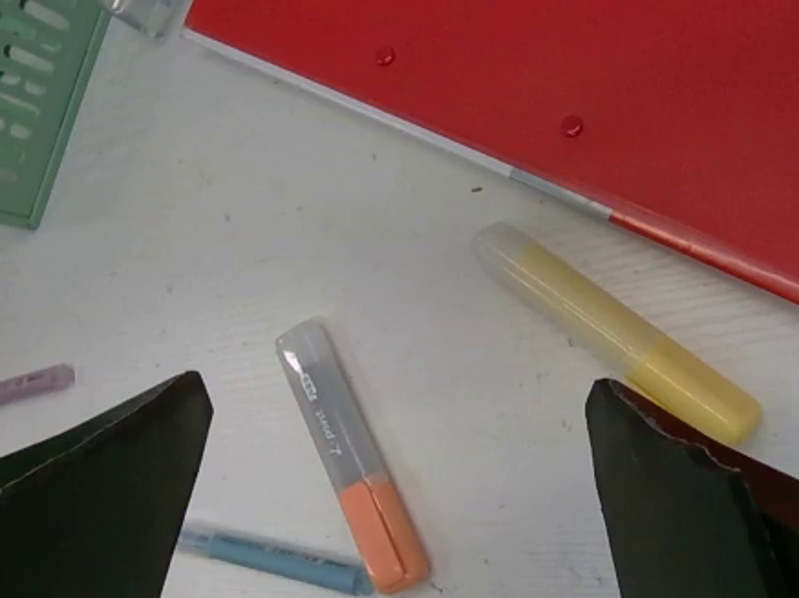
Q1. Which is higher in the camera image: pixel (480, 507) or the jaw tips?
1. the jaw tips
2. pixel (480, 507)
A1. 1

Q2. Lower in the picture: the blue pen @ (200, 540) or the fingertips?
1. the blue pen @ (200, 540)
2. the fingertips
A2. 1

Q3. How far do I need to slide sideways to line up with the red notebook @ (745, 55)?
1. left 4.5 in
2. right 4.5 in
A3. 2

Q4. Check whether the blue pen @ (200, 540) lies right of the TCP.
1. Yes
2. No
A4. 2

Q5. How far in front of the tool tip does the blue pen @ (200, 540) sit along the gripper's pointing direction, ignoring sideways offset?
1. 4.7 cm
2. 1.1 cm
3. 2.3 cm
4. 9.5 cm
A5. 1

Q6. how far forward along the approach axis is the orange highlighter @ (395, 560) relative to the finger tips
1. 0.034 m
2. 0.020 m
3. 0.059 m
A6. 2

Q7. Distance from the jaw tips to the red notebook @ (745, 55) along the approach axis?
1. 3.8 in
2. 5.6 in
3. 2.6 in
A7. 2

